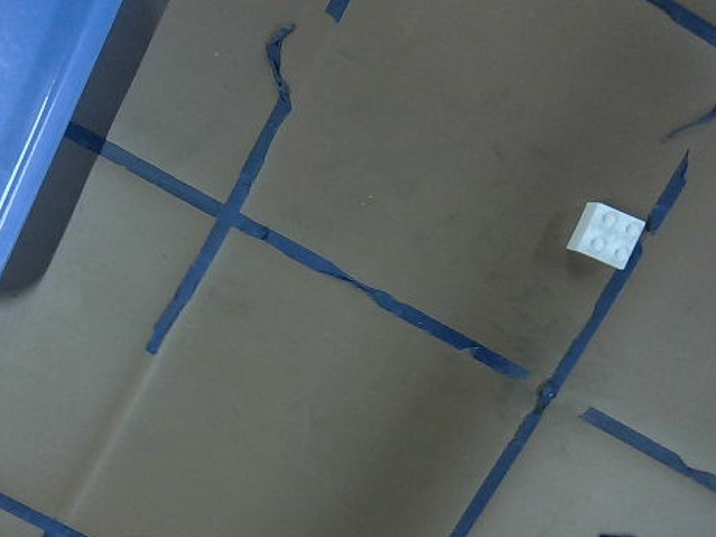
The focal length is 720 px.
How wide is the block where the fingers would close on it?

It measures about 3.5 centimetres.

What distance is the block from the camera at?

The block sits about 43.8 centimetres away.

